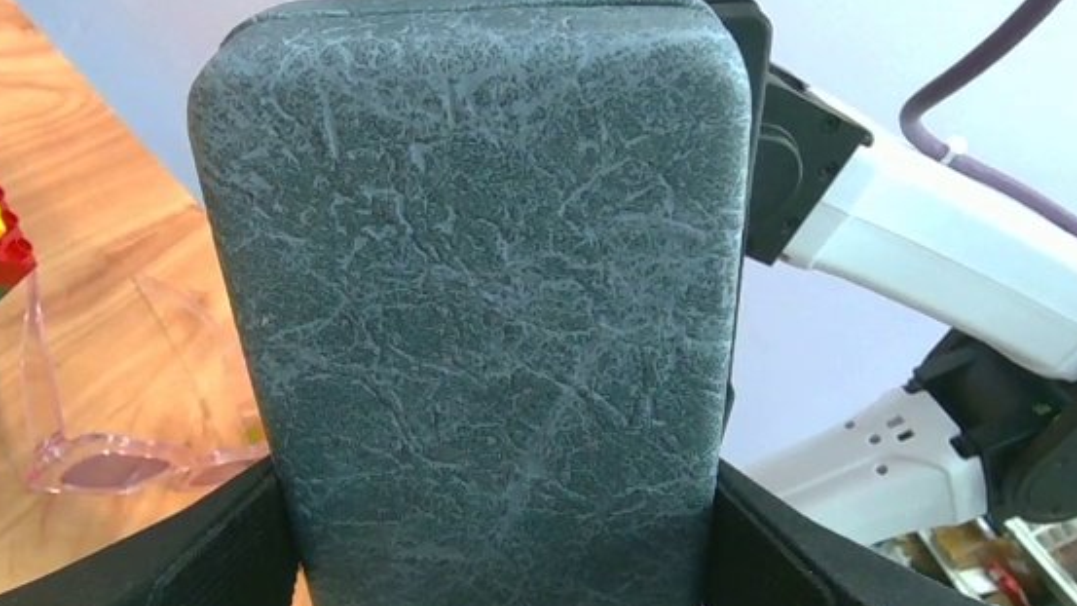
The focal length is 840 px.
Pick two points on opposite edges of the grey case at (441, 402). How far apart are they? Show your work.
Actual span ~ 5.9 cm
Opposite edges: (259, 402), (723, 402)
Apparent span = 723 - 259 = 464 px
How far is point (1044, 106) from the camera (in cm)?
64.4
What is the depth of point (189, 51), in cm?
64.5
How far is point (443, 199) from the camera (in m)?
0.093
